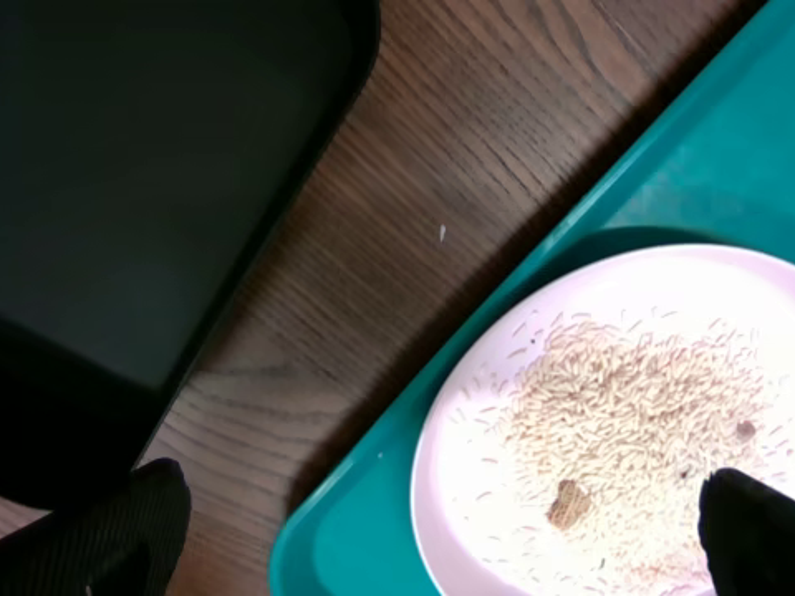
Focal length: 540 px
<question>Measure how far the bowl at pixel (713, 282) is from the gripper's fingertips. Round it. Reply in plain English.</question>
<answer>The distance from the fingertips to the bowl is 14 centimetres.</answer>
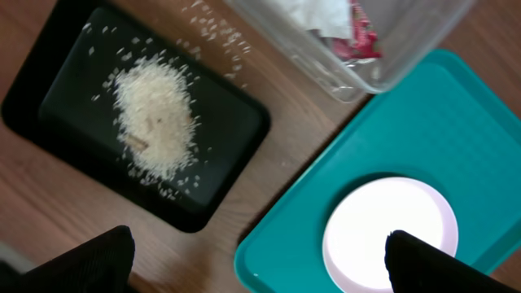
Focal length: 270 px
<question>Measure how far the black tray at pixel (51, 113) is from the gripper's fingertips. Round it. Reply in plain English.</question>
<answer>The distance from the fingertips to the black tray is 37 centimetres.</answer>
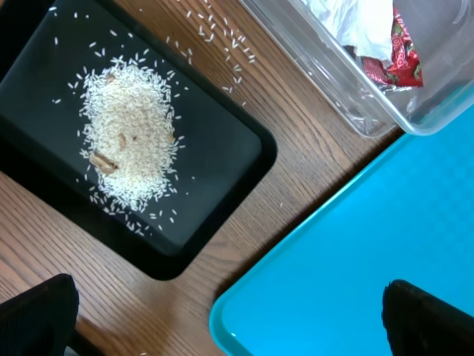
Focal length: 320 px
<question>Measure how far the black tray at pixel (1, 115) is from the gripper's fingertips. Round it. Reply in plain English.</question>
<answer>The distance from the fingertips to the black tray is 34 centimetres.</answer>
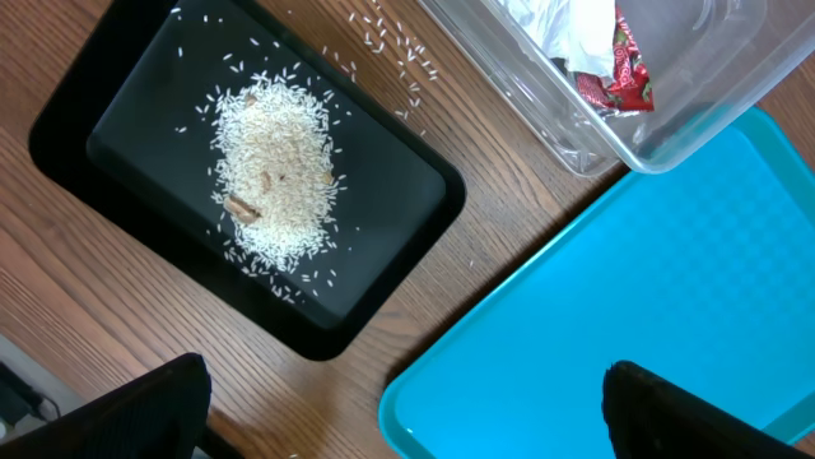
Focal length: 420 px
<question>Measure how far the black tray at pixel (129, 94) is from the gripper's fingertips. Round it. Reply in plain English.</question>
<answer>The distance from the fingertips to the black tray is 34 centimetres.</answer>
